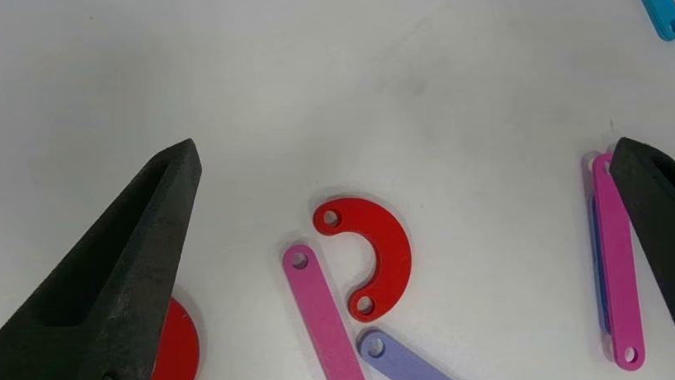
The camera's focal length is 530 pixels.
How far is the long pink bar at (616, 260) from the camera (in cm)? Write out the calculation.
True span ~ 13.1 cm
Edges: (604, 153), (630, 370)
Span in pixels = sqrt((630 - 604)**2 + (370 - 153)**2) = 219 px
Distance from the camera = focal length * true span / span in pixels = 530 * 13.1 / 219 = 31.7 cm
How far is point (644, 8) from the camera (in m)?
0.365
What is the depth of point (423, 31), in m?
0.325
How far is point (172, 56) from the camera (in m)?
0.290
